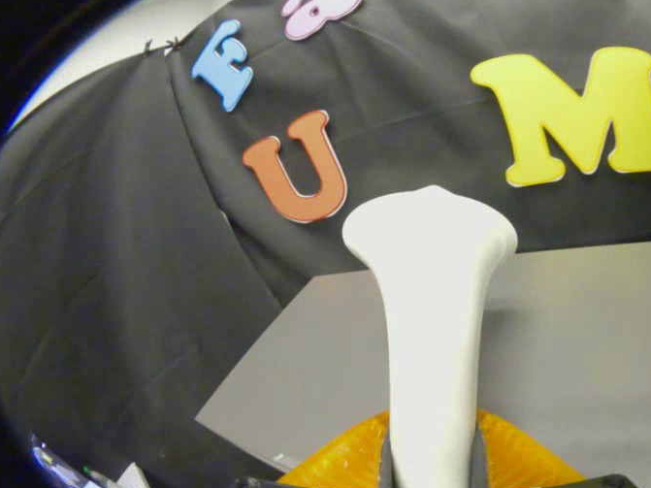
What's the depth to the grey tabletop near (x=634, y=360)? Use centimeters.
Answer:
12.1 centimeters.
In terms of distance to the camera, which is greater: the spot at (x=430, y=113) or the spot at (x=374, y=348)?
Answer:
The spot at (x=430, y=113).
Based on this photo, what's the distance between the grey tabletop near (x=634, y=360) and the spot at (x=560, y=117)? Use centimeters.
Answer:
50.6 centimeters.
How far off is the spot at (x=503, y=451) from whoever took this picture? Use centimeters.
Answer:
7.3 centimeters.
